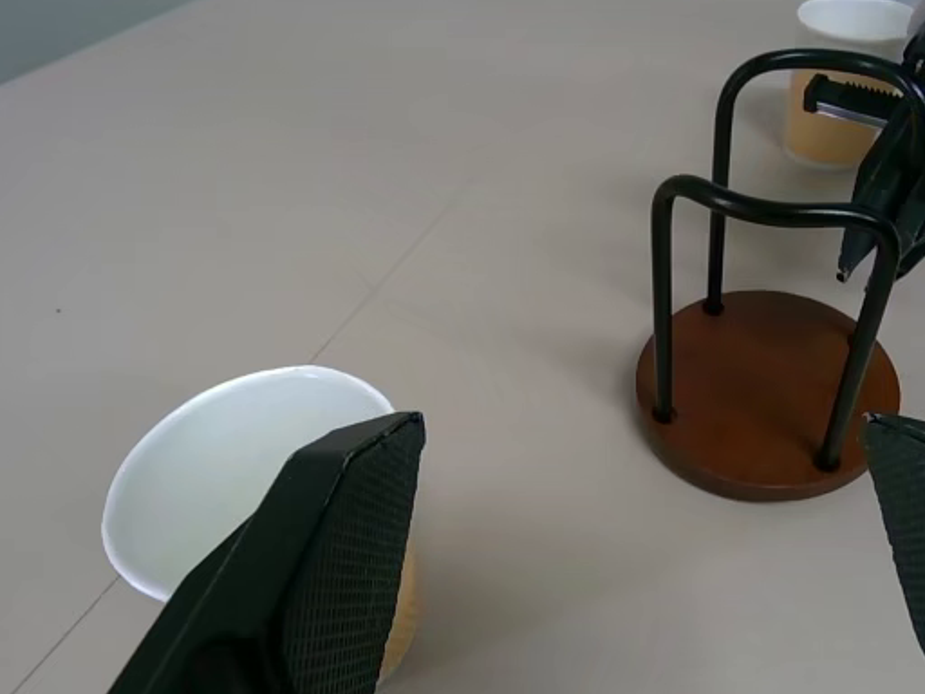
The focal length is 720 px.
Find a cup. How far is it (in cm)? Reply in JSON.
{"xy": [232, 431], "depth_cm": 20.8}
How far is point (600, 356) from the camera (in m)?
0.32
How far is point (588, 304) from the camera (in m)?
0.35
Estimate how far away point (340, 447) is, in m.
0.08
